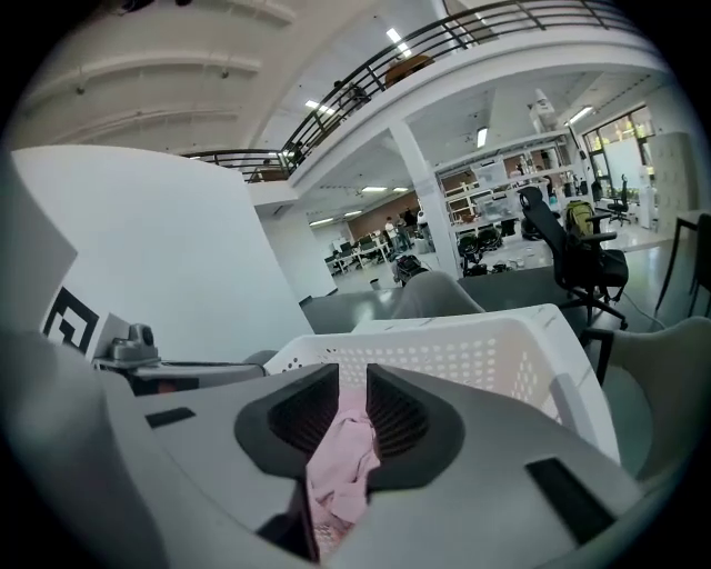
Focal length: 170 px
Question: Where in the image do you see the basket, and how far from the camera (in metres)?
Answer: (466, 356), 0.17 meters

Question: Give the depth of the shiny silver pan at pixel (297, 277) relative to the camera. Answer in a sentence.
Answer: The camera can't see the shiny silver pan from here.

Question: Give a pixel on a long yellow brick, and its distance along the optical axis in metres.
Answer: The camera can't see the long yellow brick from here.

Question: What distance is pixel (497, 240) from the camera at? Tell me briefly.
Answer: 1.80 meters from the camera.

